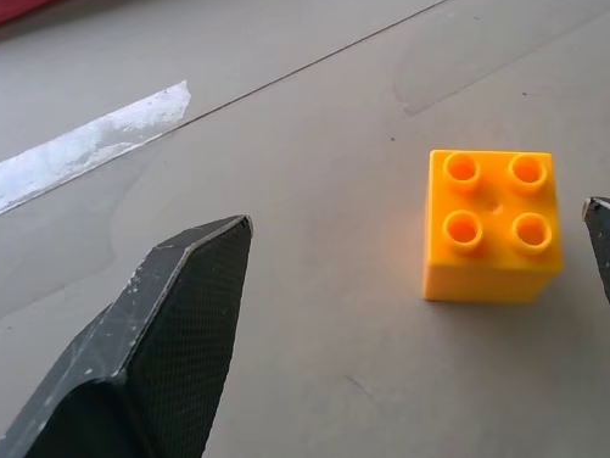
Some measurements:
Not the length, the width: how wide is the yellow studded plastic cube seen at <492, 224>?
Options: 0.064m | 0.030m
0.030m
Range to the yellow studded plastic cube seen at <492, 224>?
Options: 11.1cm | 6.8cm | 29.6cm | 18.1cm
11.1cm
